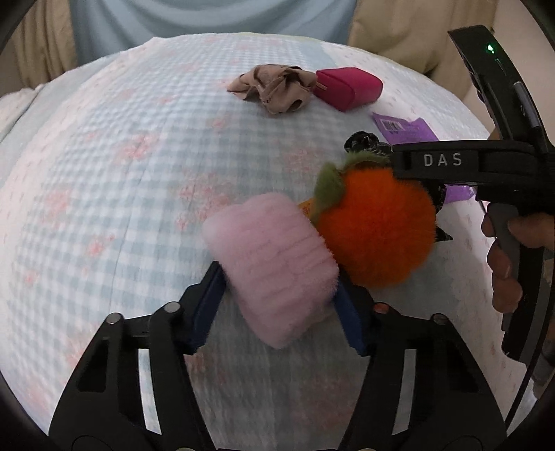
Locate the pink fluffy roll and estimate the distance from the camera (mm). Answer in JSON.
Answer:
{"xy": [271, 264], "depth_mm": 101}

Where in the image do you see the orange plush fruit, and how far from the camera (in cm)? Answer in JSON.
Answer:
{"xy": [378, 229], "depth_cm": 10.4}

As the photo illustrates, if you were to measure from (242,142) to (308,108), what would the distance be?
4.36 inches

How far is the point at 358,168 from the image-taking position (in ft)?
0.388

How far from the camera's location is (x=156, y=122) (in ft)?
0.661

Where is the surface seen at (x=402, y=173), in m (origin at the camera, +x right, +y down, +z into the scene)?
(0.069, -0.024, 0.101)

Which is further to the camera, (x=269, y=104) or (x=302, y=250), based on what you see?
(x=269, y=104)

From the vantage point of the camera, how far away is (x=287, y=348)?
0.105 metres

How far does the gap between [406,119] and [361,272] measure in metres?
0.305

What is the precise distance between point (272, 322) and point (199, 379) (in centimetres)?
5.8

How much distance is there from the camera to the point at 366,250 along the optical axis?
4.24 inches

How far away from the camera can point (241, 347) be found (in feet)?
0.335

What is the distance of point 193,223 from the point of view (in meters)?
0.140

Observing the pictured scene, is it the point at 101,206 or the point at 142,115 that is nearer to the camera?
the point at 101,206

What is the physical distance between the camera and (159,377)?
0.136 ft

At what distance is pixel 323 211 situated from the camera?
12.2 cm

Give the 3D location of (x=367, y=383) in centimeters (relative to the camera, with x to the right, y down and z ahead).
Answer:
(2.6, 4.7, 4.3)

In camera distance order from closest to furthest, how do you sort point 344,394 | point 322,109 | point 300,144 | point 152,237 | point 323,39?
1. point 344,394
2. point 152,237
3. point 300,144
4. point 322,109
5. point 323,39

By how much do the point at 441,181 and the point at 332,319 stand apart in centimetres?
10.4

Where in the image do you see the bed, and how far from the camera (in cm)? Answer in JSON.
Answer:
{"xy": [104, 194], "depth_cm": 14.2}
